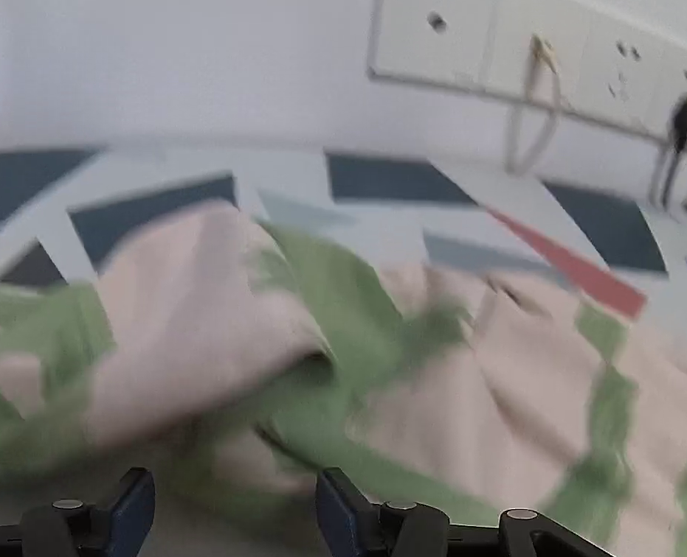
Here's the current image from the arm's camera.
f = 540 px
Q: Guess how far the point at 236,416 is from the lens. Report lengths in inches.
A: 5.8 in.
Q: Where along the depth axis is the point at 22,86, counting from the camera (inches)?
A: 13.3 in.
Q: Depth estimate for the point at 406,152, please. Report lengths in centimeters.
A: 42.2 cm.
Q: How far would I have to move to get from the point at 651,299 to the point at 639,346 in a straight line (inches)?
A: 2.7 in.
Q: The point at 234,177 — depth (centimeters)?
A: 35.0 cm.
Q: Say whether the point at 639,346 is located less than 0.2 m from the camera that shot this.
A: No.
